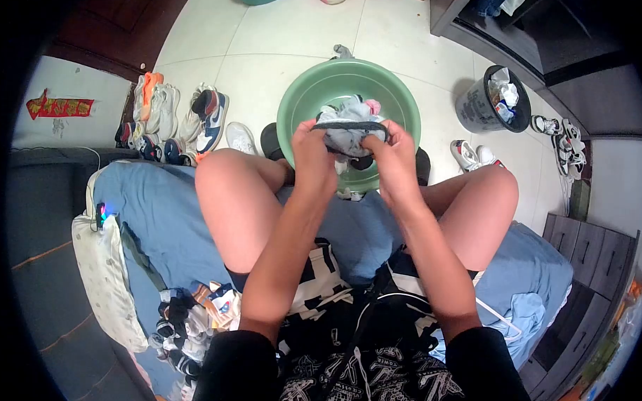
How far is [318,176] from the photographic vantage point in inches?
10.88

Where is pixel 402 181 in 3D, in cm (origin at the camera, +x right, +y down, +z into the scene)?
(10.7, -2.6, 26.9)

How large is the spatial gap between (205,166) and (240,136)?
1.690 ft

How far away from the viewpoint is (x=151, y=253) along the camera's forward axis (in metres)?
0.507

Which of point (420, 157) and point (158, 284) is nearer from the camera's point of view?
point (158, 284)

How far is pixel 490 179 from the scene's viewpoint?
31.3cm

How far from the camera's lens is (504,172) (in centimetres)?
30.5

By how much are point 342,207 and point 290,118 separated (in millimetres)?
355

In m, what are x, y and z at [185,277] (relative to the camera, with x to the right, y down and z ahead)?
(-0.398, 0.216, 0.506)

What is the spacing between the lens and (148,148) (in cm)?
81.7

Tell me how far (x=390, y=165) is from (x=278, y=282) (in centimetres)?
23.1

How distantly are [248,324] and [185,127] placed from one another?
2.960 feet

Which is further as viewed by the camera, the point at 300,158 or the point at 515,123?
the point at 515,123

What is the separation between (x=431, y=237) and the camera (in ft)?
0.883

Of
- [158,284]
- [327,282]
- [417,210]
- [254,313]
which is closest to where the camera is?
[417,210]

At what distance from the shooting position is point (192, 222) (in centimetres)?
44.7

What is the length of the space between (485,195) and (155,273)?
0.898m

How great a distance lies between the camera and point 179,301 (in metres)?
0.465

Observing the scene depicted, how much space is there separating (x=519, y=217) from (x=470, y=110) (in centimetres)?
77.0

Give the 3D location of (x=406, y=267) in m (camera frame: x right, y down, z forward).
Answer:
(0.169, 0.134, 0.393)

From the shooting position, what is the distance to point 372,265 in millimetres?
456

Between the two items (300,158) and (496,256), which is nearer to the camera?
(300,158)

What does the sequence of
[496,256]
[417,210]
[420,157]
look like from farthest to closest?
[420,157], [496,256], [417,210]
